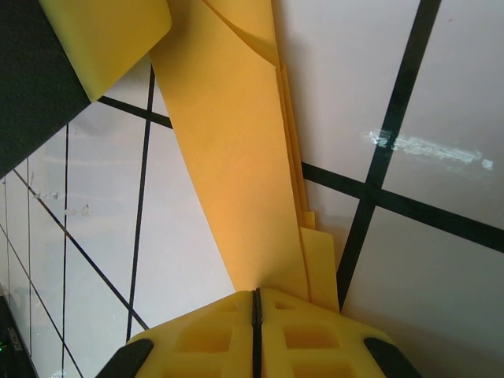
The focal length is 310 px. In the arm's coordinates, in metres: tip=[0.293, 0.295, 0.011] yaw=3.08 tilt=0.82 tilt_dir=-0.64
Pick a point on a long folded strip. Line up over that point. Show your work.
Long folded strip: at (237, 157)
Going straight down, the gripper lands at: (267, 302)
Error right in the image ~ -0.006 m
Error up in the image ~ 0.045 m
Image right, in the arm's axes = (cos(yaw), sin(yaw)) = (cos(3.08), sin(3.08)) = (-0.998, 0.062)
Image up, in the arm's axes = (-sin(yaw), cos(yaw)) = (-0.062, -0.998)
Move = error right * image right + error up * image up = -0.006 * (-0.998, 0.062) + 0.045 * (-0.062, -0.998) = (0.003, -0.045) m
Target = tip + move = (0.293, 0.295) + (0.003, -0.045) = (0.296, 0.250) m
Length of the move = sqrt(0.003**2 + (-0.045)**2) = 0.045 m
Already lined up (within 0.02 m)? 0.045 >= 0.02, so no
